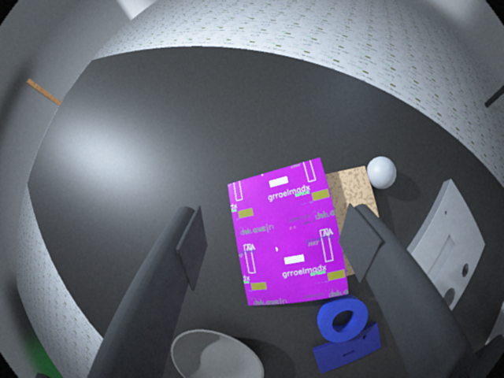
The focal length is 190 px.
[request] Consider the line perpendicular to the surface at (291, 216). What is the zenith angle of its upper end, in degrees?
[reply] 13°.
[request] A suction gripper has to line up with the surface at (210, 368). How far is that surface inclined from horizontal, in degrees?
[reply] 2°.
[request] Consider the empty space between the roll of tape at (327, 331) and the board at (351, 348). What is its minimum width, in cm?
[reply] 0.5 centimetres.
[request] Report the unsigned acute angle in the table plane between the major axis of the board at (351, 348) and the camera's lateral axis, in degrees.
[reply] 19°.
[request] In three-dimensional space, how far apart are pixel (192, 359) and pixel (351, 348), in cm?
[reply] 22.3 centimetres.
